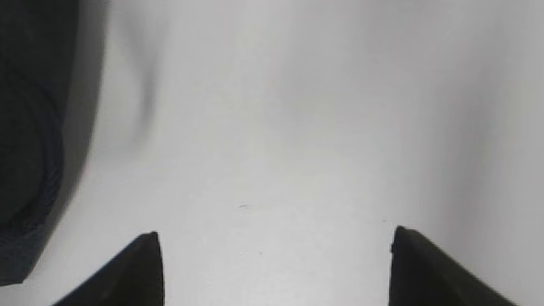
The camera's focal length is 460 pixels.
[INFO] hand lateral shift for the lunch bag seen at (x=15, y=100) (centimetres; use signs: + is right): -14.8
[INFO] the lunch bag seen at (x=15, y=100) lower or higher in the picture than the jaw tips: higher
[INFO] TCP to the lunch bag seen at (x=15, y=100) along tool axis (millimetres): 166
